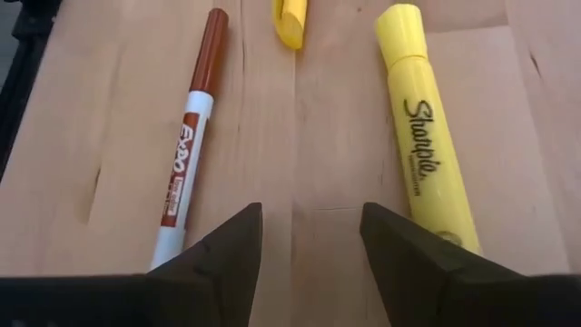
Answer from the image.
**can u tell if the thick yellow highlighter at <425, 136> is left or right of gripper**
Right.

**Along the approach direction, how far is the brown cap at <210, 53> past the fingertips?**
Approx. 4.7 cm.

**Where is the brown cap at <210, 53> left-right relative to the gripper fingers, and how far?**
4.6 cm to the left.

